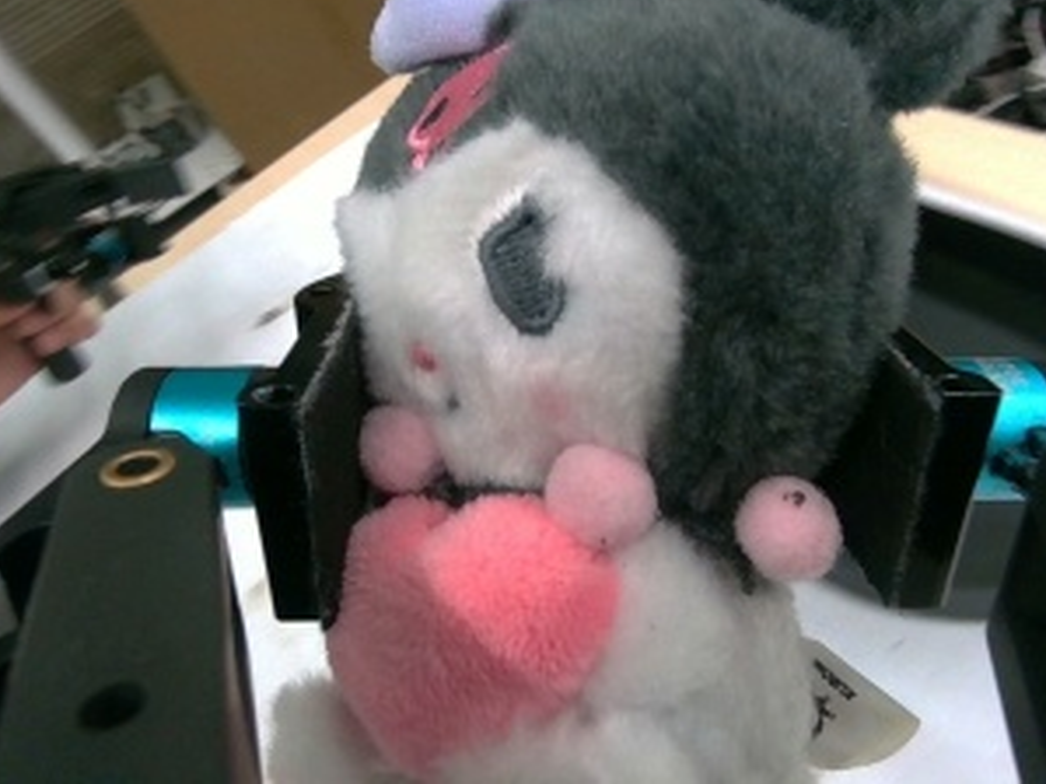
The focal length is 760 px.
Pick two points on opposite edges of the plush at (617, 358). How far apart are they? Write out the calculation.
Physical span ≈ 5.9 cm
Edges: (361, 326), (865, 390)
Apparent span = √((865 − 361)² + (390 − 326)²) = 508 px
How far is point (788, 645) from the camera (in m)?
0.092
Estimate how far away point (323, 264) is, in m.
0.504
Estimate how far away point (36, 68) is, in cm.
214.8
